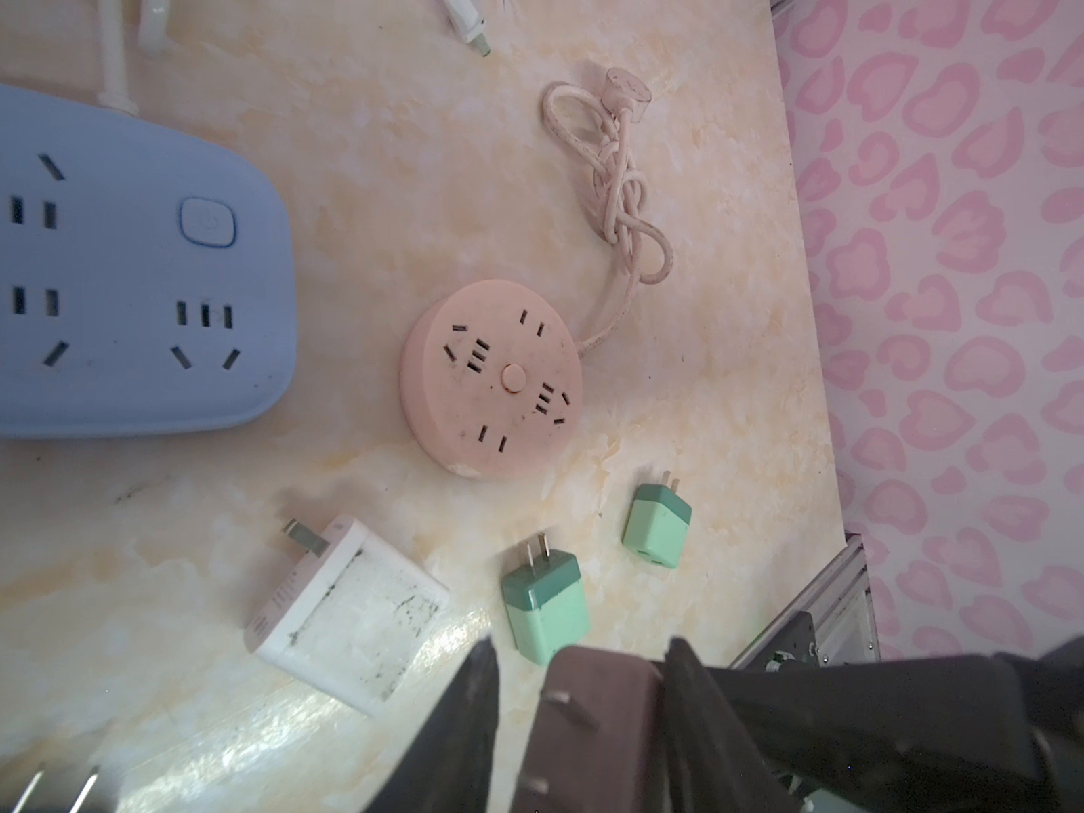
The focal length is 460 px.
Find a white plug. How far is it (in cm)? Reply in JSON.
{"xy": [347, 618], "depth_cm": 17.8}
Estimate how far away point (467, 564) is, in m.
0.247
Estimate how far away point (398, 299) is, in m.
0.233
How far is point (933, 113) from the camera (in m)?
0.533
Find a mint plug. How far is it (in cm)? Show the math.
Location: (547, 608)
Edges: (506, 607), (583, 590)
Apparent size = √((583 − 506)² + (607 − 590)²) = 79 px
Real size ≈ 4.4 cm
Depth = focal length × real size / apparent size = 460 × 4.4 / 79 = 25.6 cm
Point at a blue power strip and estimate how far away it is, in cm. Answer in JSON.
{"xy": [103, 269], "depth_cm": 14.2}
